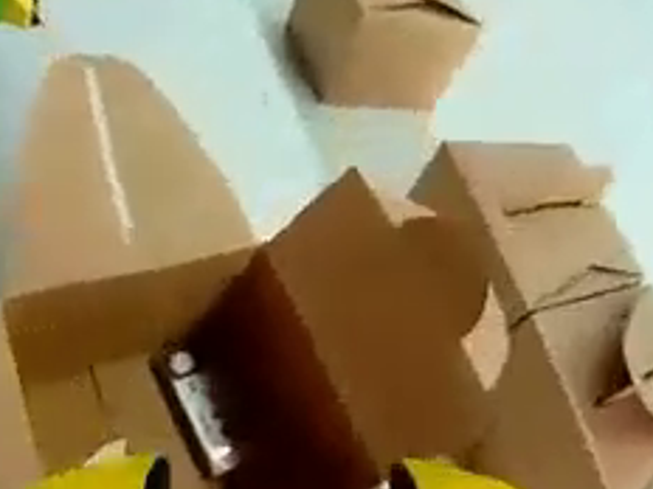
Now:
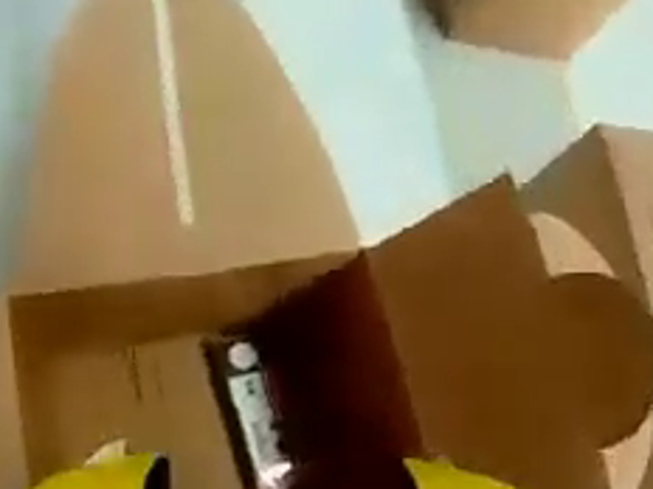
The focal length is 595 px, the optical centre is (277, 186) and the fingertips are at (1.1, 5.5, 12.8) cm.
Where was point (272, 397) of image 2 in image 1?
[211, 392]
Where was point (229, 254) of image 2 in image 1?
[164, 260]
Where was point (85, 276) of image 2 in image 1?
[65, 277]
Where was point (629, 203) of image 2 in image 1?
[479, 196]
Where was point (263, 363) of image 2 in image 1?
[199, 366]
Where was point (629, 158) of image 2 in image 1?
[476, 163]
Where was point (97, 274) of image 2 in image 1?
[72, 275]
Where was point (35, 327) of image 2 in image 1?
[17, 339]
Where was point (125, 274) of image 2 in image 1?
[93, 275]
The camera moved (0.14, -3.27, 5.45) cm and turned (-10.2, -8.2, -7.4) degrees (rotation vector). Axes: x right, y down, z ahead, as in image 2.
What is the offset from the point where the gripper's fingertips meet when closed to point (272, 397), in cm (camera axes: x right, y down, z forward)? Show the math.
In image 1: (211, 392)
Lens distortion: small
With the camera's turn undone = (211, 392) rotated by (10.2, 8.2, 7.4) degrees = (279, 274)
Shift in y = 274 - 397 = -123 px
Pixels from centre = 274 - 186 = 88 px
Depth = (focal length * move down - pixels from centre * move ahead) / shift = (595 * (-3.27) - 88 * 5.45) / (-123) = (-1945.65 - 479.6) / (-123) = -2425.25 / (-123) = 19.7 cm
Right of the camera ~ -0.2 cm
Down from the camera ~ 7.4 cm
From the fingertips = (right, down, depth) - fingertips = (-0.2, 7.4, 19.7) - (1.1, 5.5, 12.8) = (-1.3, 1.9, 6.9) cm
Between the fingers? no
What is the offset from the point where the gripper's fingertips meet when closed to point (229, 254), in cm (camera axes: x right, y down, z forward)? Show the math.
In image 1: (164, 260)
Lens distortion: small
With the camera's turn undone = (164, 260) rotated by (10.2, 8.2, 7.4) degrees = (249, 144)
Shift in y = 144 - 254 = -110 px
Pixels from centre = 144 - 186 = -42 px
Depth = (focal length * move down - pixels from centre * move ahead) / shift = (595 * (-3.27) - (-42) * 5.45) / (-110) = (-1945.65 - (-228.9)) / (-110) = -1716.75 / (-110) = 15.6 cm
Right of the camera = (x - centre x) * depth / focal length = (229 - 277) * 15.6 / 595 = -1.3 cm
Down from the camera = (y - centre y) * depth / focal length = (254 - 186) * 15.6 / 595 = 1.8 cm
From the fingertips = (right, down, depth) - fingertips = (-1.3, 1.8, 15.6) - (1.1, 5.5, 12.8) = (-2.4, -3.7, 2.8) cm
Between the fingers? no
